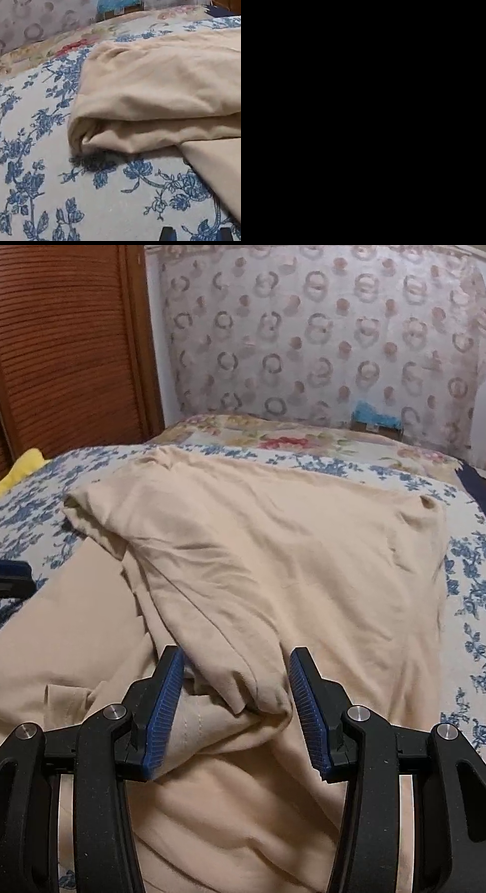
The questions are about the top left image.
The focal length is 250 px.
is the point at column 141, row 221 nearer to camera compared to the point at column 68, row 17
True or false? True
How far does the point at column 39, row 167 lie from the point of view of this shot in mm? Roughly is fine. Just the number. 188
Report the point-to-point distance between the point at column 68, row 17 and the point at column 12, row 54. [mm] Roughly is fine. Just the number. 781
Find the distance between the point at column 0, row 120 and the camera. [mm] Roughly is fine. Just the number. 261
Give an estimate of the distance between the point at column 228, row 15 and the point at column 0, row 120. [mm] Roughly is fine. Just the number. 1345
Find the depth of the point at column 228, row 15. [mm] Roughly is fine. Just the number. 1238
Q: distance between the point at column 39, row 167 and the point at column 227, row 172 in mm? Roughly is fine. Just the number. 138
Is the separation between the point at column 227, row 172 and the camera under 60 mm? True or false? False
